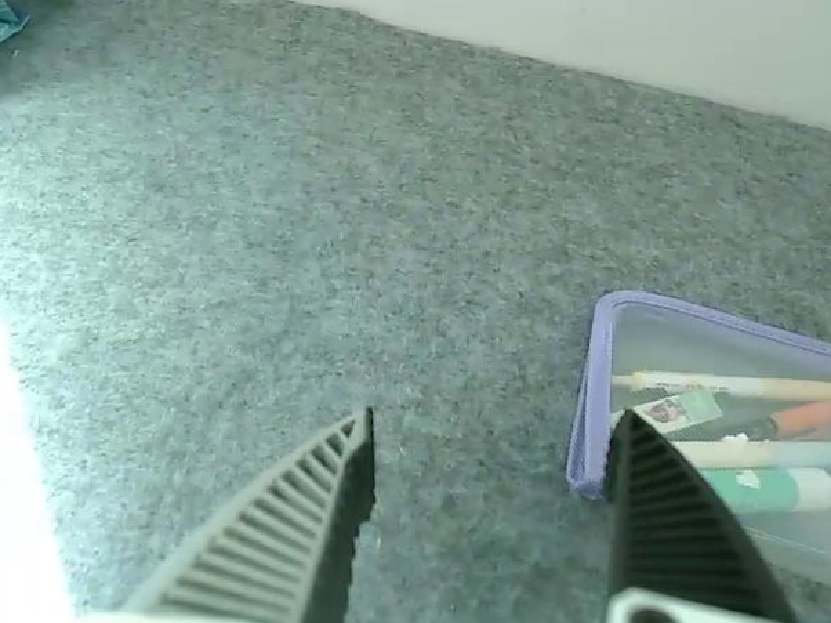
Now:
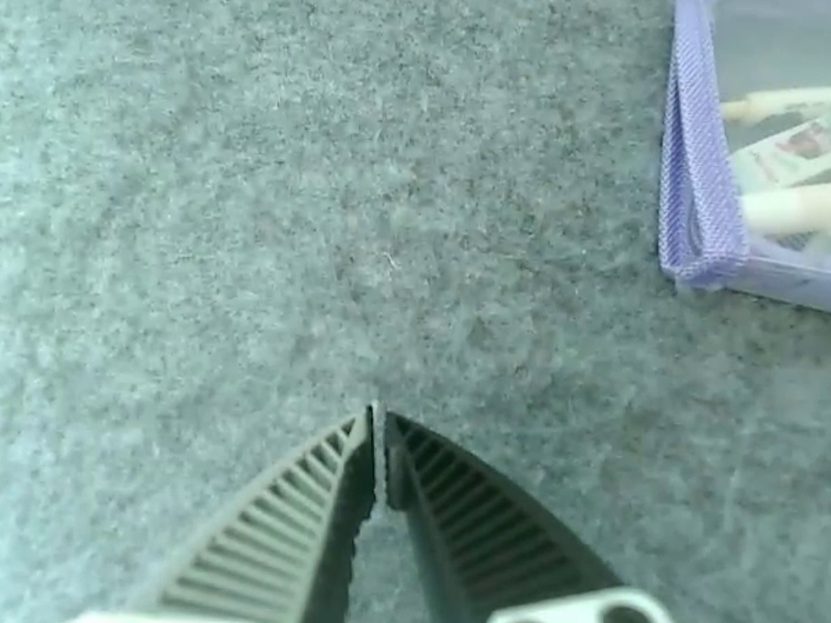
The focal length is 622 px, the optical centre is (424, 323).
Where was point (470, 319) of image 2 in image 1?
[444, 494]
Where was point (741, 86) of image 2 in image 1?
[633, 364]
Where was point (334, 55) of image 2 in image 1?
[381, 307]
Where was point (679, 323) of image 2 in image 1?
[575, 514]
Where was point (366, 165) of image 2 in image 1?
[392, 383]
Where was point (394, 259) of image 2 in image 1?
[402, 447]
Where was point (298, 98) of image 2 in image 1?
[355, 333]
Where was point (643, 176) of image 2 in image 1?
[564, 414]
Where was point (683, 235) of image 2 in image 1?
[581, 459]
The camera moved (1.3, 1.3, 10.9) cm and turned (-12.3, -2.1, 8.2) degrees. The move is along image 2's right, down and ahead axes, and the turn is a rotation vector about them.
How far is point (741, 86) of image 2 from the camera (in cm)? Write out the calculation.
Same point in image 1: (633, 364)
Lens distortion: small
Corrected for the turn = (633, 364) rotated by (12.3, 2.1, -8.2) degrees = (656, 197)
Parallax in y = 197 - 86 = 111 px
Pixels from centre = 197 - 323 = -126 px
Depth = (focal length · move down - pixels from centre · move ahead) / parallax = (622 · 1.3 - (-126) · 10.9) / 111 = (808.6 - (-1373.4)) / 111 = 2182 / 111 = 19.7 cm
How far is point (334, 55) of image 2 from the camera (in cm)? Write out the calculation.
Same point in image 1: (381, 307)
Lens distortion: small
Corrected for the turn = (381, 307) rotated by (12.3, 2.1, -8.2) degrees = (391, 176)
Parallax in y = 176 - 55 = 121 px
Pixels from centre = 176 - 323 = -147 px
Depth = (focal length · move down - pixels from centre · move ahead) / parallax = (622 · 1.3 - (-147) · 10.9) / 121 = (808.6 - (-1602.3)) / 121 = 2410.9 / 121 = 19.9 cm
